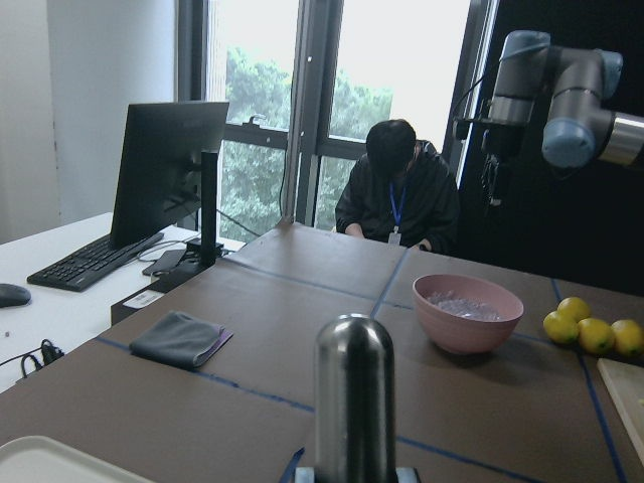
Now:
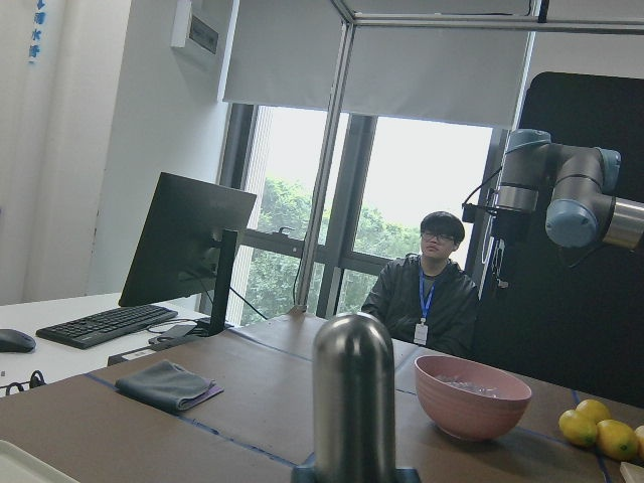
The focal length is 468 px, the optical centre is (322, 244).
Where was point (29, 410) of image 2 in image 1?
[52, 390]
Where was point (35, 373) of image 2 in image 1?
[44, 342]
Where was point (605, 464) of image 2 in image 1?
[584, 360]
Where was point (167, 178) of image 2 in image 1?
[137, 111]
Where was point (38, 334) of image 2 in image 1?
[30, 281]
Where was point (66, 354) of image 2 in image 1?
[65, 300]
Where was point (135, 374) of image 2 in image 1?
[146, 333]
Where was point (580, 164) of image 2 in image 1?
[579, 74]
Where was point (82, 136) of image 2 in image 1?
[15, 38]
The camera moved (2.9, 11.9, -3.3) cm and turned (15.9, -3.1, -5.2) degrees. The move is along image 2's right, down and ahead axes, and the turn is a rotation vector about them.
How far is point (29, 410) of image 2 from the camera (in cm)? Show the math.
Match in image 1: (52, 390)
Lens distortion: small
Corrected for the turn = (52, 390) rotated by (-15.9, 3.1, 5.2) degrees = (34, 514)
Disparity in y = 514 - 410 = 104 px
Pixels from centre = 514 - 244 = 270 px
Depth = (focal length * move down - pixels from centre * move ahead) / disparity = (468 * 11.9 - 270 * (-3.3)) / 104 = (5569.2 - (-891)) / 104 = 6460.2 / 104 = 62.1 cm
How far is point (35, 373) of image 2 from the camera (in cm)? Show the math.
Match in image 1: (44, 342)
Lens distortion: small
Corrected for the turn = (44, 342) rotated by (-15.9, 3.1, 5.2) degrees = (39, 456)
Disparity in y = 456 - 373 = 83 px
Pixels from centre = 456 - 244 = 212 px
Depth = (focal length * move down - pixels from centre * move ahead) / disparity = (468 * 11.9 - 212 * (-3.3)) / 83 = (5569.2 - (-699.6)) / 83 = 6268.8 / 83 = 75.5 cm
